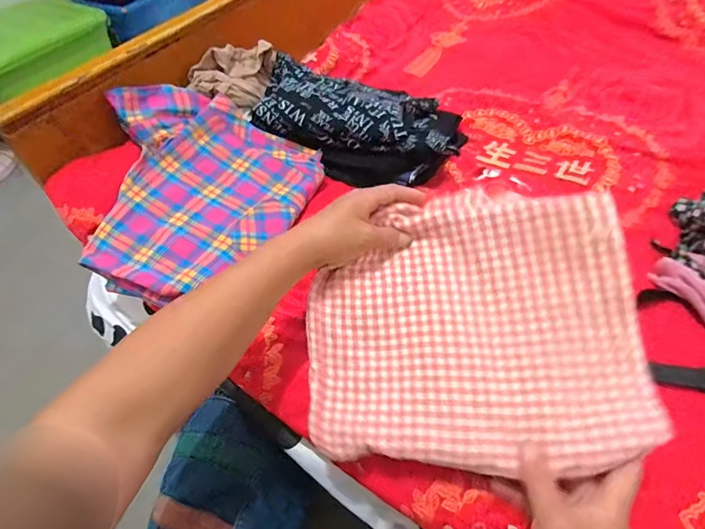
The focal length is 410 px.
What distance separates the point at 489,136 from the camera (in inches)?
30.54

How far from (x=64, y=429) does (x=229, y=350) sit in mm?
125

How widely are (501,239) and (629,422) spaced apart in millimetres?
171

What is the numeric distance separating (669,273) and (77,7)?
2.068 meters

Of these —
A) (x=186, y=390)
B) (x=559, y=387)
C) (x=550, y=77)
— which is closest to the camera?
(x=186, y=390)

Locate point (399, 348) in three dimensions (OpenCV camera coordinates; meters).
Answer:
(0.042, 0.079, 0.389)

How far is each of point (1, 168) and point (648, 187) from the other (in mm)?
2005

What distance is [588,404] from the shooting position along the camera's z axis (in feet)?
1.141

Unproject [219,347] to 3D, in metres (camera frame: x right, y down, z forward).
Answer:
(-0.110, 0.068, 0.326)

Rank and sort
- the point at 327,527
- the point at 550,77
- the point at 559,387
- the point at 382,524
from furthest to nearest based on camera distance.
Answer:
1. the point at 550,77
2. the point at 327,527
3. the point at 382,524
4. the point at 559,387

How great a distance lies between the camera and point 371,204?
1.333ft

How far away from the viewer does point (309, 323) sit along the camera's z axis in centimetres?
40.0

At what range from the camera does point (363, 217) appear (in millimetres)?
399

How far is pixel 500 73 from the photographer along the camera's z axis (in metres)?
0.891

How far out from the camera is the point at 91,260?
0.466 meters

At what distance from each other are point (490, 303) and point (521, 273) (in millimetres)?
38

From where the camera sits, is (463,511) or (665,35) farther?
(665,35)

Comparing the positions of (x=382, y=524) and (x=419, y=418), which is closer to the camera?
(x=419, y=418)

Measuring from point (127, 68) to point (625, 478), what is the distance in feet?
2.390

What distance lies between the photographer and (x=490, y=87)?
0.866m

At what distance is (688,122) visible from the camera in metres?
0.761

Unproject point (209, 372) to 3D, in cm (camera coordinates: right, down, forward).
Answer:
(-11.8, 8.8, 32.5)

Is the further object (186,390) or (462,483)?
(462,483)
